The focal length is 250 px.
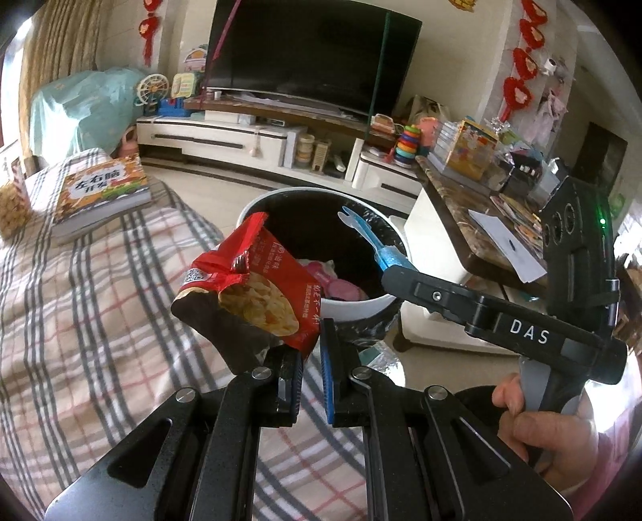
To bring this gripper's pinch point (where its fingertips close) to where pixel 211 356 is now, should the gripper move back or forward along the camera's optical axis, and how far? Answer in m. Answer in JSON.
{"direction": "forward", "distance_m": 0.040}

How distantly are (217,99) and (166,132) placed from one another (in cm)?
41.1

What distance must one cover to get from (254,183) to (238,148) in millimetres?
232

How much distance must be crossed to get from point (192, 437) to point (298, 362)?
1.85 inches

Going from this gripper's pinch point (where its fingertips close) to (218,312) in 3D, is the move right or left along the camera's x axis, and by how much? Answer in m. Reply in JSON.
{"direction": "left", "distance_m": 0.033}

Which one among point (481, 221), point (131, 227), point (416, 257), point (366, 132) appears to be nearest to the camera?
point (131, 227)

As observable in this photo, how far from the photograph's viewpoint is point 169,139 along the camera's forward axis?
1298 mm

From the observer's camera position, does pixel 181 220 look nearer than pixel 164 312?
No

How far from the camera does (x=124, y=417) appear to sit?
11.5cm

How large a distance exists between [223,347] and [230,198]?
125.7 centimetres

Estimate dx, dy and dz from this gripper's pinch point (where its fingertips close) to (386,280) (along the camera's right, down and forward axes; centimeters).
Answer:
(4.6, -2.5, 1.3)

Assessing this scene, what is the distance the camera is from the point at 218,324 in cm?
8.7

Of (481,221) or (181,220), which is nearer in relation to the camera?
(181,220)

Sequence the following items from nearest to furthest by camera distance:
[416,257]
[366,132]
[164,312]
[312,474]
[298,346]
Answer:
[298,346] < [312,474] < [164,312] < [416,257] < [366,132]

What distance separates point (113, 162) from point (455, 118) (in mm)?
1732

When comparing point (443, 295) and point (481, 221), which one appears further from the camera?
point (481, 221)

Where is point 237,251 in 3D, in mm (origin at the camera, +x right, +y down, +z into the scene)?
(-35, -6, 116)

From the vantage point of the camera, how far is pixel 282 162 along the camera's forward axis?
1312 mm

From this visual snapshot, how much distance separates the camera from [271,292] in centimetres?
11.0

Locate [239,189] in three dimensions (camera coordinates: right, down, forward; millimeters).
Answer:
(-388, -417, 1305)

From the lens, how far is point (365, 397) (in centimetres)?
7.0

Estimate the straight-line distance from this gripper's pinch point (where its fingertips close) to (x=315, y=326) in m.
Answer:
0.018

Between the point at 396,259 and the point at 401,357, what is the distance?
675mm

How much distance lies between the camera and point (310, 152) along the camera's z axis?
4.216 ft

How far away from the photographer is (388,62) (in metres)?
0.929

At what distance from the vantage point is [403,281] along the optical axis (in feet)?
0.445

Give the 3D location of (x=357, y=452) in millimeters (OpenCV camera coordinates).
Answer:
(35, 135, 138)
